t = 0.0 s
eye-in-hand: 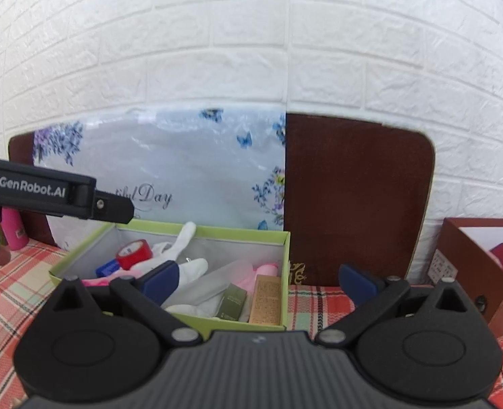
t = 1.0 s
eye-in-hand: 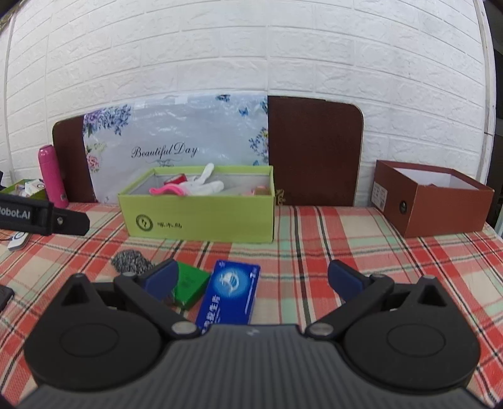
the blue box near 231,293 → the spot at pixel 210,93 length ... 0.418 metres
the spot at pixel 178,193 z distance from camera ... 0.358 metres
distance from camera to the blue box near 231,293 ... 0.252 metres
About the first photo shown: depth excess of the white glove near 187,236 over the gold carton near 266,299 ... 0.072 metres
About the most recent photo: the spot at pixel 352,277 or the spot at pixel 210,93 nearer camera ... the spot at pixel 352,277
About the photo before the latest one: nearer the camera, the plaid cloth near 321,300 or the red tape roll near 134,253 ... the red tape roll
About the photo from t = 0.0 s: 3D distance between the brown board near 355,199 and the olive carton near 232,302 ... 0.202 metres
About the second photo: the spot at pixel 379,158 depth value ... 0.509 metres
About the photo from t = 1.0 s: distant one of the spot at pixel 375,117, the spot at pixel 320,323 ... the spot at pixel 375,117
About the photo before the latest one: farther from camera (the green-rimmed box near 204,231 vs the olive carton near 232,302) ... the green-rimmed box
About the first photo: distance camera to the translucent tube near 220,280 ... 0.300 metres
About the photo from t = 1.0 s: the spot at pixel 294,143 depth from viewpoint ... 0.489 metres
